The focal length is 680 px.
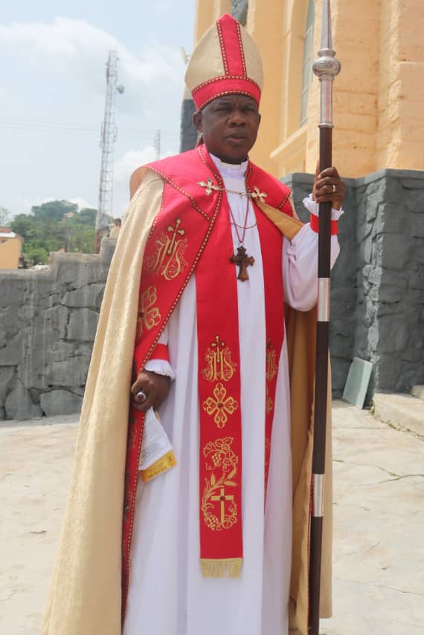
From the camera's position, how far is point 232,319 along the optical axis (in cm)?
222

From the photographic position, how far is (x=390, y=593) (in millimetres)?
2885

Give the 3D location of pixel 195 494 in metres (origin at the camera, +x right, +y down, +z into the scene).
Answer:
(-0.05, 0.57, 2.18)

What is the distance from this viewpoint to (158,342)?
7.21ft

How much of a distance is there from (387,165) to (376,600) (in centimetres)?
491

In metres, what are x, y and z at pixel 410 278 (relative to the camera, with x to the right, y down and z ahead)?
(1.89, -0.37, 6.46)

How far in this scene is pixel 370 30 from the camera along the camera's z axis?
22.9 ft

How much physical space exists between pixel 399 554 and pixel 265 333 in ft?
5.43

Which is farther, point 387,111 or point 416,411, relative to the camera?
point 387,111

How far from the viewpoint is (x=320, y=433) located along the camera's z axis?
2182mm

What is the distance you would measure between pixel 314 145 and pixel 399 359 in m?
2.72

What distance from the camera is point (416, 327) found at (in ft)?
21.2

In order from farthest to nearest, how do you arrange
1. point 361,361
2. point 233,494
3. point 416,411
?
point 361,361, point 416,411, point 233,494

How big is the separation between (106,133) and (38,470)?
42.3 m

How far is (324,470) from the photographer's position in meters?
2.25

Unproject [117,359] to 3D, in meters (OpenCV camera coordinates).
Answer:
(-0.30, 0.13, 2.18)

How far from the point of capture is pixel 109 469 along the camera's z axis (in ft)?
6.96

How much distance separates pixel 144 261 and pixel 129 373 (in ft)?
1.25

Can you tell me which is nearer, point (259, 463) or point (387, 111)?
point (259, 463)

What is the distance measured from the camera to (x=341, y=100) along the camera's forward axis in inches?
277

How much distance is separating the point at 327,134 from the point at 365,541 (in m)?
2.18

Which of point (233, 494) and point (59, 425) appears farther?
point (59, 425)

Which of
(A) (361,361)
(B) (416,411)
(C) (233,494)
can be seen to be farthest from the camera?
(A) (361,361)
